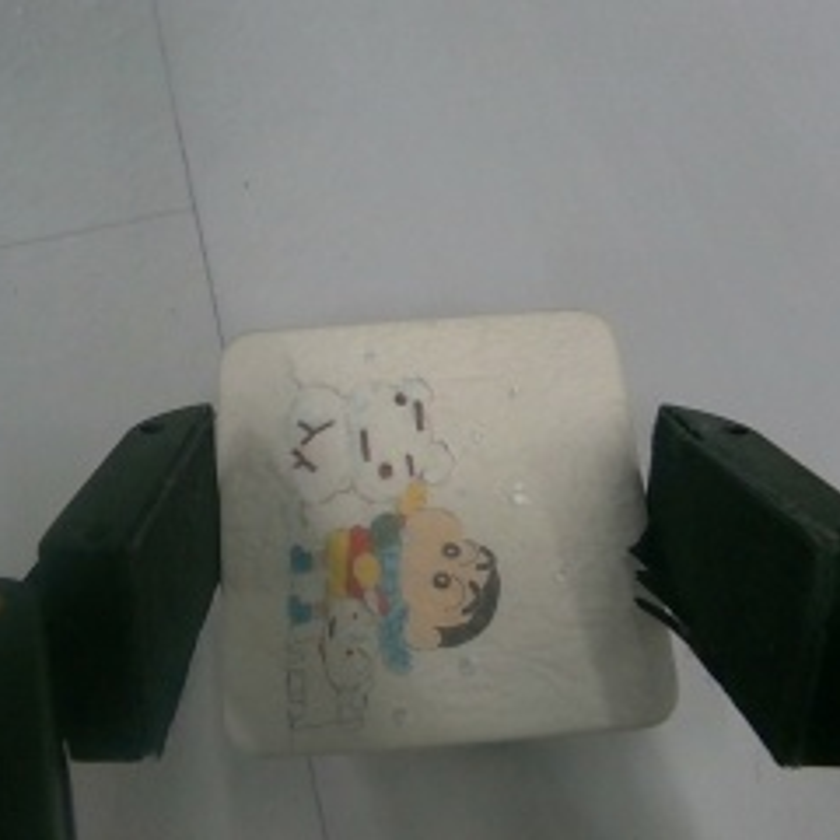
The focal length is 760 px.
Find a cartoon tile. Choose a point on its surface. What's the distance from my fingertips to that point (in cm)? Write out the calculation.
Where the fingertips would meet: pixel (426, 463), depth: about 11.2 cm
Cartoon tile: pixel (435, 621), depth: about 8.2 cm
Ahead = object depth - fingertip depth = 8.2 - 11.2 = -3.0 cm
Right of the fingertips: about -0.1 cm
Down from the fingertips: about 1.5 cm
Distance = sqrt(ahead^2 + right^2 + down^2) = sqrt((-3.0)^2 + (-0.1)^2 + 1.5^2) = 3.4 cm
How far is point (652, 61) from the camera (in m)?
0.171
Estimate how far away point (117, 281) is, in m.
0.148
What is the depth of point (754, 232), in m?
0.152
